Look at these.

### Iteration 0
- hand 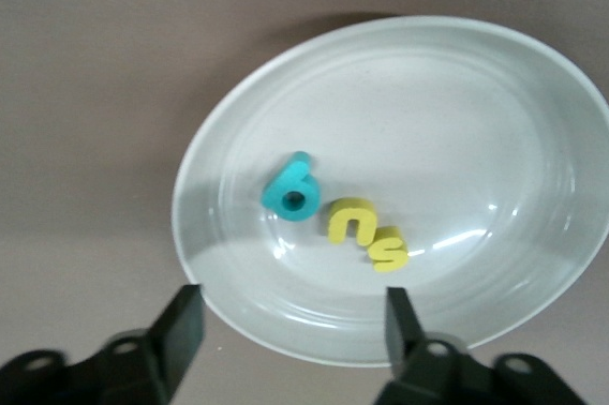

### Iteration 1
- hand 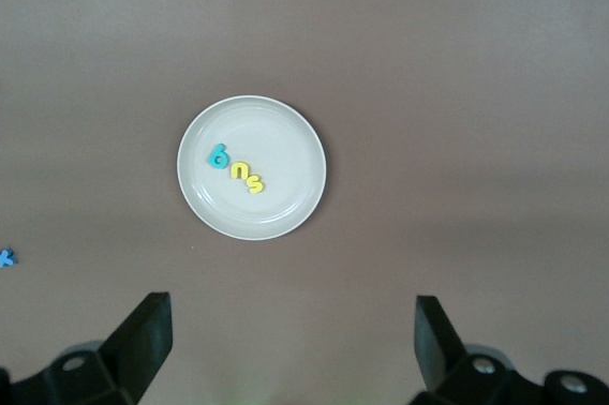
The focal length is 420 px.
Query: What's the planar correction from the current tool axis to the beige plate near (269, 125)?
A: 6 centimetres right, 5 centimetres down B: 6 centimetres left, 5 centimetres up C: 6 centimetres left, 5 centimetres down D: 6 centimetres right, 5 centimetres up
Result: B: 6 centimetres left, 5 centimetres up
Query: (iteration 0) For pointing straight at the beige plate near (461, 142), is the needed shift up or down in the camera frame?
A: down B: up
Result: B: up
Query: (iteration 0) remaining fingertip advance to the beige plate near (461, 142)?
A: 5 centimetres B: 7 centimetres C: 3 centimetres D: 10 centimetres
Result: C: 3 centimetres
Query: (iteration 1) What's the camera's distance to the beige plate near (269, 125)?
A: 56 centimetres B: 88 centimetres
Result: A: 56 centimetres
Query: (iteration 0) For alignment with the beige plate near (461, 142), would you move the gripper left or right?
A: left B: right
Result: B: right
